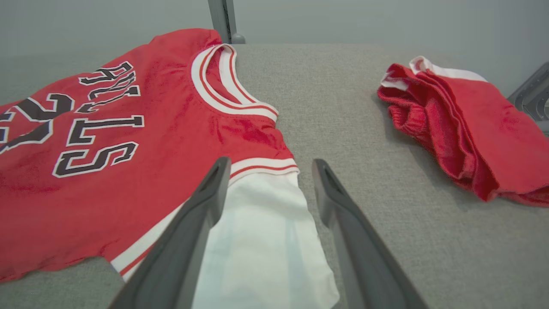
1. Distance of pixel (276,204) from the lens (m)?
Around 0.171 m.
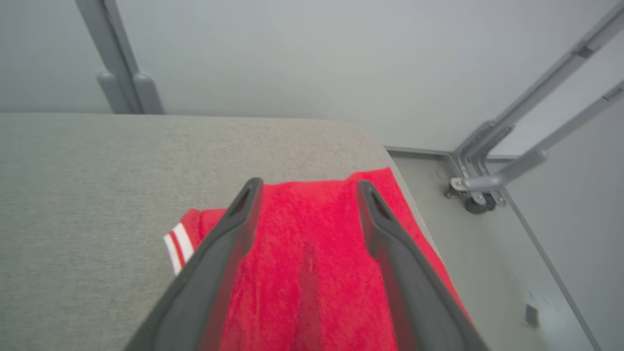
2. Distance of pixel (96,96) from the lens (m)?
Around 0.527 m.
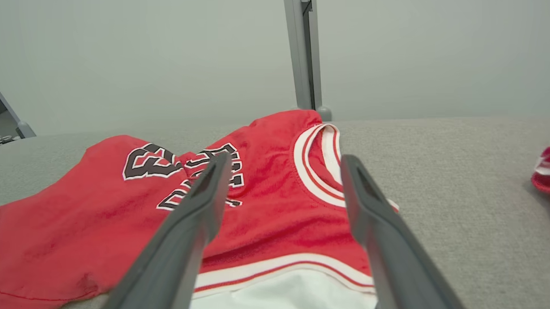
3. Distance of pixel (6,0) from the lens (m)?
Around 0.726 m.
